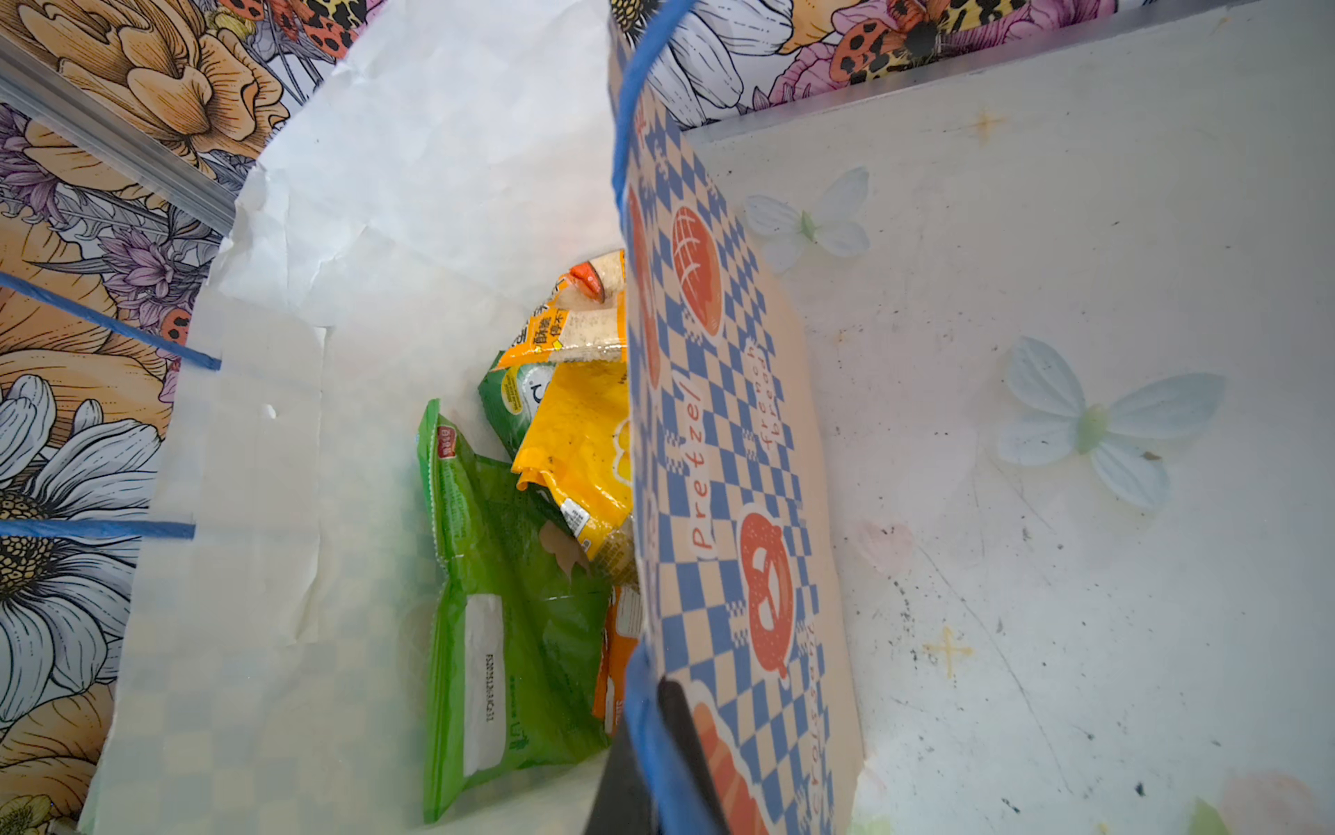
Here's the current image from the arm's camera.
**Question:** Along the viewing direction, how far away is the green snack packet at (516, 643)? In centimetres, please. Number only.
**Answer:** 23.3

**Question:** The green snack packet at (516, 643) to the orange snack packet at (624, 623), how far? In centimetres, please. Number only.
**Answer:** 5.9

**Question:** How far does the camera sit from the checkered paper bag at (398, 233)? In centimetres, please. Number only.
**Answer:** 23.6

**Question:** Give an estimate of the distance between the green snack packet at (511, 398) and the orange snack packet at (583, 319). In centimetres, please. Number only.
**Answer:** 10.5

